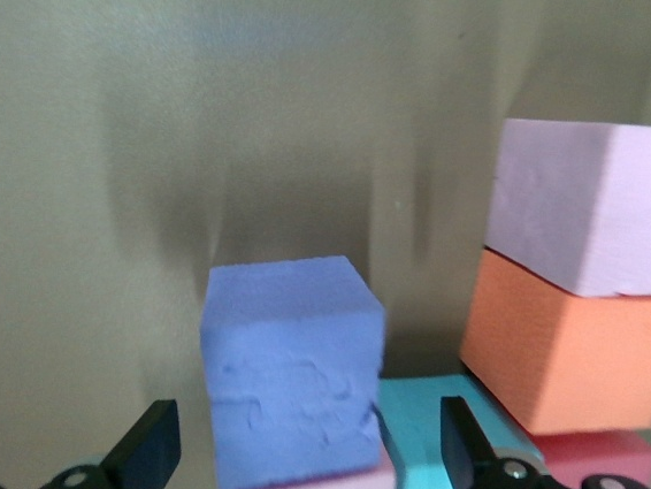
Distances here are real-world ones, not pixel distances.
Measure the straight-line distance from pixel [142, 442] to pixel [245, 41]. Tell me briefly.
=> Roughly 5.5 inches.
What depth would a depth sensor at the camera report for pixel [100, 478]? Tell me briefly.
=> 4.1 inches from the camera.
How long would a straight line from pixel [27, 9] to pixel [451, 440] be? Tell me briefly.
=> About 7.8 inches.
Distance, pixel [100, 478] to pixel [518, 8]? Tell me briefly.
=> Roughly 8.6 inches in a straight line.
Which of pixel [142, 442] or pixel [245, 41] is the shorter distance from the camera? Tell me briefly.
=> Should be pixel [142, 442].
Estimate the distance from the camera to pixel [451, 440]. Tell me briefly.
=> Estimated at 5.2 inches.
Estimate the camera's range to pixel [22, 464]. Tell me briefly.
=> Depth: 7.9 inches.
